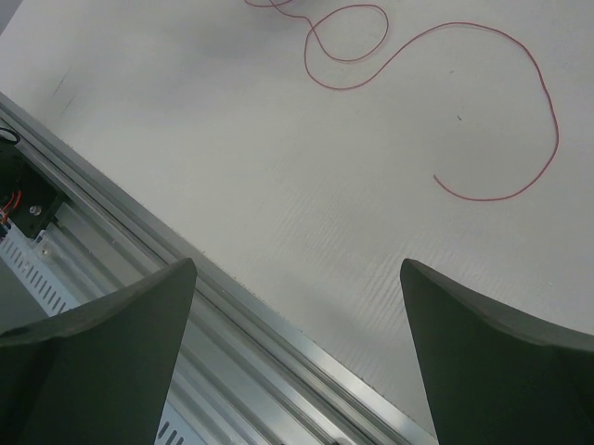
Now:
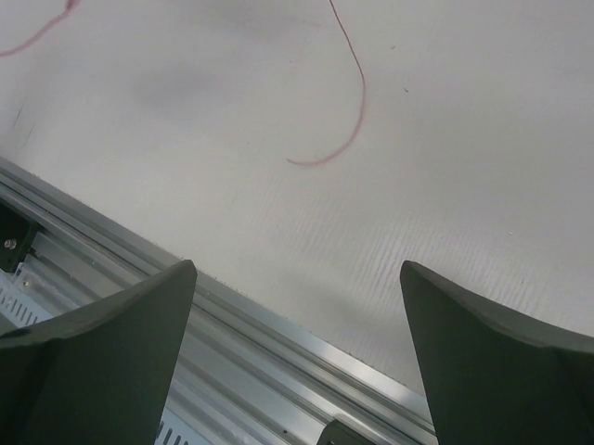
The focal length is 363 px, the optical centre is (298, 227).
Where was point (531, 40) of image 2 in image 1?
out of view
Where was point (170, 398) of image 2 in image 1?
[170, 388]
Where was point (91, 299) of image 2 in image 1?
[105, 277]
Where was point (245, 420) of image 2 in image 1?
[242, 424]
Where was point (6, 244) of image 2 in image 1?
[32, 210]
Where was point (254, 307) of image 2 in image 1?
[267, 312]
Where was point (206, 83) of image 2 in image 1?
[250, 79]
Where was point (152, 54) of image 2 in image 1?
[200, 41]
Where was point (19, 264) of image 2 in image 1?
[41, 232]
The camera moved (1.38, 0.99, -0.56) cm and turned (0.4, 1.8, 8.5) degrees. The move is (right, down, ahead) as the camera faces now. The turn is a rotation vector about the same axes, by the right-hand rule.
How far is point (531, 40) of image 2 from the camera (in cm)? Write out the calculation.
Match in image 1: out of view, so can't triangulate
Depth by eye ≈ 28.2 cm
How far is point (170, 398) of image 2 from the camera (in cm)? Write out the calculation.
Match in image 1: (170, 388)
Lens distortion: small
With the camera's turn undone = (170, 388) rotated by (-0.4, -1.8, -8.5) degrees = (183, 411)
Shift in x = 183 − 170 = 13 px
Pixels from centre = 183 − 298 = -115 px
Depth = (focal length × move right − pixels from centre × move ahead) ÷ shift = (363 × 1.38 − (-115) × (-0.56)) ÷ 13 = (500.94 − 64.4) ÷ 13 = 436.54 ÷ 13 = 33.6 cm
